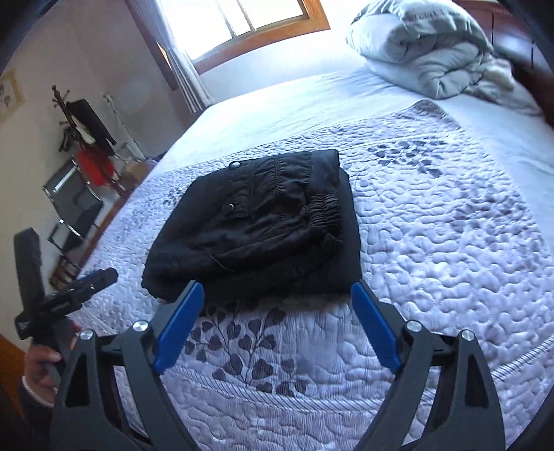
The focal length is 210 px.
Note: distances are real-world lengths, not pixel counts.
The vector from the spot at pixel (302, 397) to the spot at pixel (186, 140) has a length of 47.6 inches.
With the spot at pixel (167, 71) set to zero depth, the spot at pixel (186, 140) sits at -18.5 inches.
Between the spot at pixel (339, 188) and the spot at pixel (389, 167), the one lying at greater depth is the spot at pixel (389, 167).
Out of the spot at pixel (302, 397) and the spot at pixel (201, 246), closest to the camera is the spot at pixel (302, 397).
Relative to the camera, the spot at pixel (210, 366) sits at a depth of 9.1 inches.
